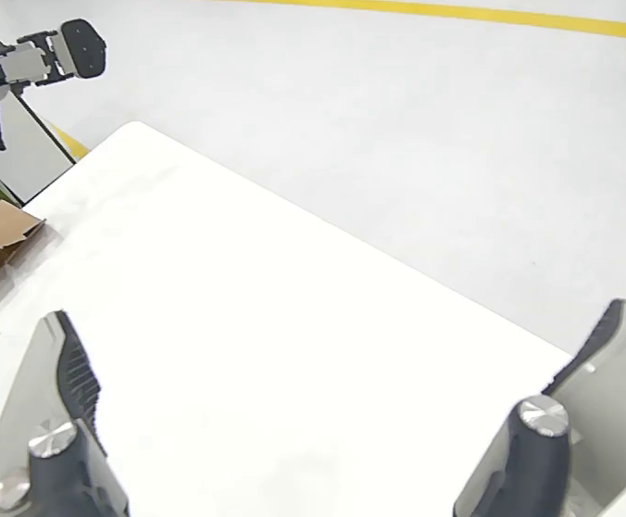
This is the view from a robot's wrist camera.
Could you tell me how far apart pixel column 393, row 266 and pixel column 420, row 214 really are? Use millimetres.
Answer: 902
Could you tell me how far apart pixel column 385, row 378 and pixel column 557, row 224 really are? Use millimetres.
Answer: 963
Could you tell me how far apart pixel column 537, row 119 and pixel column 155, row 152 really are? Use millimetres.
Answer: 1206
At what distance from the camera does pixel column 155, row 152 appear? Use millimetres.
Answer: 647
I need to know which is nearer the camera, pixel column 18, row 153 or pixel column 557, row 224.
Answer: pixel column 557, row 224
